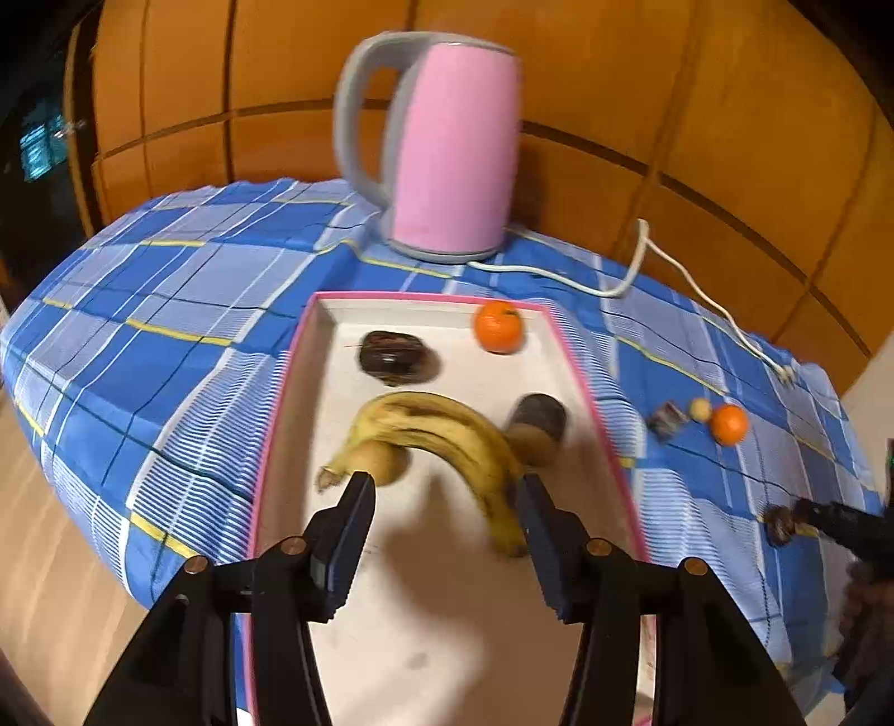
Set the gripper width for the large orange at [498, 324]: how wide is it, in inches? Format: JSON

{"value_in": 1.5}

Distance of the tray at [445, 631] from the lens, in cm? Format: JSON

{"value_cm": 13.3}

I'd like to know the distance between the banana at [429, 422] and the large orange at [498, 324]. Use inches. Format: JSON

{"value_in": 3.8}

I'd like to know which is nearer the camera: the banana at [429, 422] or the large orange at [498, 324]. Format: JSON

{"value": "banana"}

